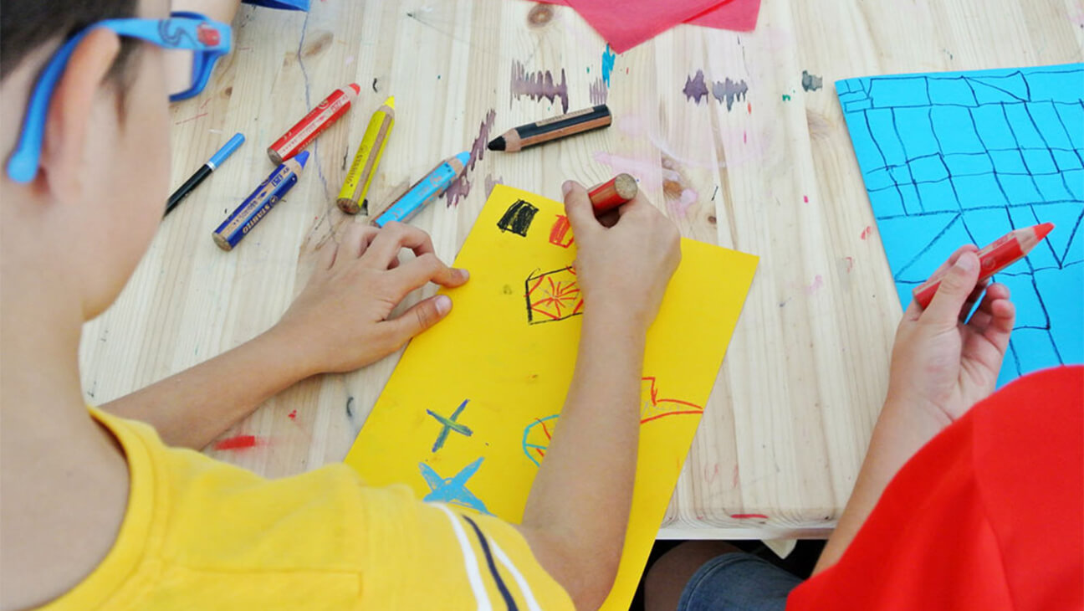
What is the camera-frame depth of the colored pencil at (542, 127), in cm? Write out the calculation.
Opposite edges: (487, 147), (611, 113)
True size across the view ≈ 13.8 cm
Apparent size = √((611 − 487)² + (147 − 113)²) = 129 px
Focal length ≈ 680 px
Distance = focal length × true size / apparent size = 680 × 13.8 / 129 = 72.7 cm
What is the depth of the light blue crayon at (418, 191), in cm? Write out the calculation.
Opposite edges: (379, 226), (469, 151)
True size across the view ≈ 12.1 cm
Apparent size = √((469 − 379)² + (226 − 151)²) = 117 px
Distance = focal length × true size / apparent size = 680 × 12.1 / 117 = 70.3 cm
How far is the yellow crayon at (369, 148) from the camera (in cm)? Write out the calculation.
Opposite edges: (393, 96), (346, 214)
True size across the view ≈ 13.4 cm
Apparent size = √((393 − 346)² + (214 − 96)²) = 127 px
Distance = focal length × true size / apparent size = 680 × 13.4 / 127 = 71.7 cm
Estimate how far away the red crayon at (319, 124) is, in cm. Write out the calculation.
Opposite edges: (271, 161), (359, 85)
True size across the view ≈ 12.8 cm
Apparent size = √((359 − 271)² + (161 − 85)²) = 116 px
Distance = focal length × true size / apparent size = 680 × 12.8 / 116 = 75.0 cm
